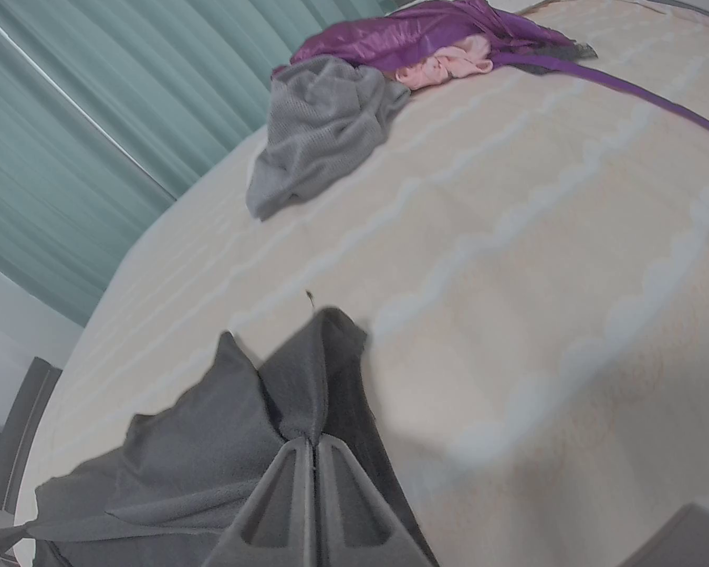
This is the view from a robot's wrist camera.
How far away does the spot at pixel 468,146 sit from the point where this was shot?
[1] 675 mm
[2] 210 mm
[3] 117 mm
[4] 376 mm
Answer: 2
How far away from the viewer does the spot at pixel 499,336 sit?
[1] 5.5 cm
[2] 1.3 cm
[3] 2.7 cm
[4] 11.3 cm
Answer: 4
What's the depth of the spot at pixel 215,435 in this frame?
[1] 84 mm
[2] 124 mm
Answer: 2
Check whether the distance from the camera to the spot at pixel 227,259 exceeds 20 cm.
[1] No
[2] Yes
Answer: 2
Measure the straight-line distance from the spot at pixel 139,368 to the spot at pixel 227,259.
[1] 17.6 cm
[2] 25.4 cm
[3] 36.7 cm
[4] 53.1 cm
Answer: 1
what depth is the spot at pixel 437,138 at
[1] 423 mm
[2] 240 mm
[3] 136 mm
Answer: 2
